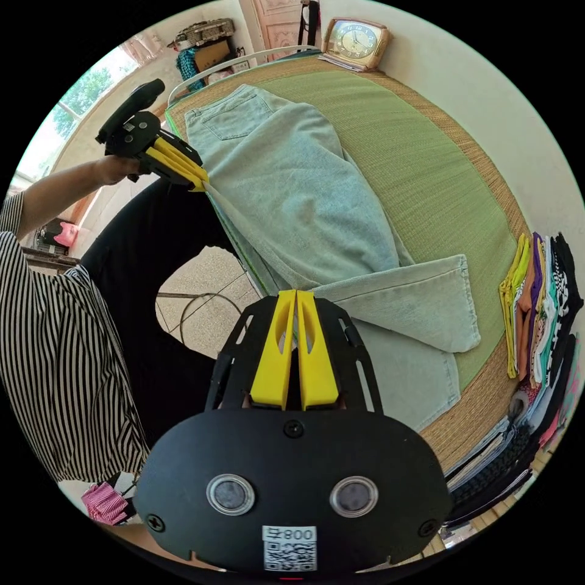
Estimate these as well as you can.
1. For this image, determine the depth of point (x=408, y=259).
Roughly 8 inches.
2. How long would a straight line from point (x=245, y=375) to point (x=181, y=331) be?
Close to 44 inches.
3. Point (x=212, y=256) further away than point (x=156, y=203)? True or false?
True.
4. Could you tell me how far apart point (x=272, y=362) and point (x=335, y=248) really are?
It's about 7 inches.
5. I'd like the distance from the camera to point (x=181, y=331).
37 inches from the camera.
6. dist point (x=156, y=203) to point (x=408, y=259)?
Close to 18 inches.
